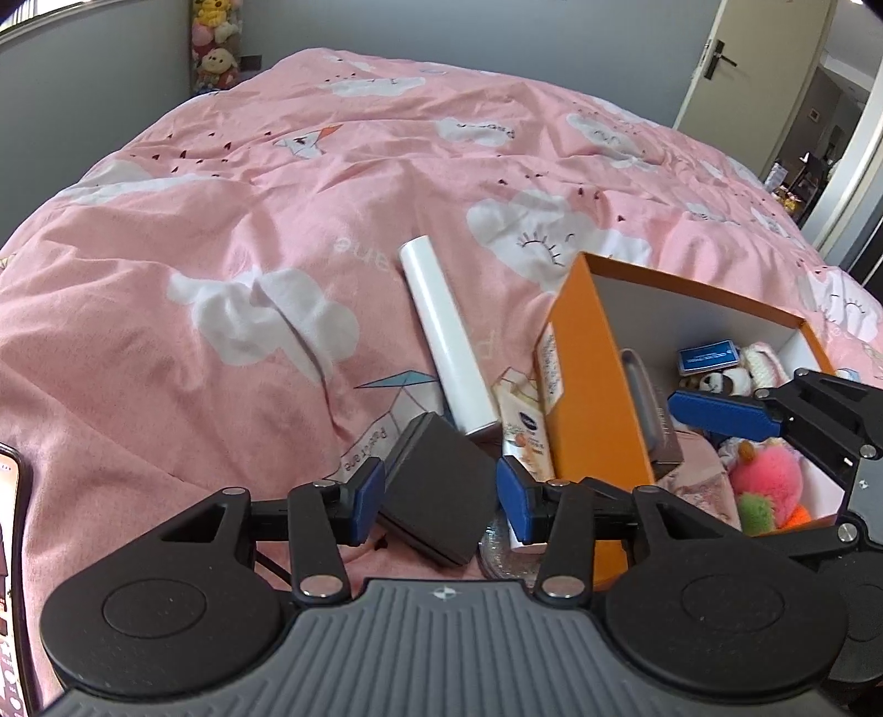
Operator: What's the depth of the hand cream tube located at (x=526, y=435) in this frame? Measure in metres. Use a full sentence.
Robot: The distance between the lens and the hand cream tube located at (x=526, y=435) is 0.282 m.
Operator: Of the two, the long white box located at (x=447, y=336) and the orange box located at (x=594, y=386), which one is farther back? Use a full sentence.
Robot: Between the orange box located at (x=594, y=386) and the long white box located at (x=447, y=336), the one that lies farther from the camera is the long white box.
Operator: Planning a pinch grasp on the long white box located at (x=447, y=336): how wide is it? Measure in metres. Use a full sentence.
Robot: The long white box located at (x=447, y=336) has a width of 0.029 m.
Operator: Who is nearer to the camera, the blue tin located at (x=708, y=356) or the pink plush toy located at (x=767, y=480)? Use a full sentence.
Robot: Of the blue tin located at (x=708, y=356) and the pink plush toy located at (x=767, y=480), the one in front from the camera's view is the pink plush toy.
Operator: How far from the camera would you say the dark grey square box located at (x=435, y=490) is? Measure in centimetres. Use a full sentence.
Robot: The estimated depth of the dark grey square box located at (x=435, y=490) from the camera is 23.8 cm.
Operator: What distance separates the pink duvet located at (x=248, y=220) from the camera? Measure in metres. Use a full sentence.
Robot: Relative to the camera, the pink duvet located at (x=248, y=220) sits at a depth of 0.330 m.
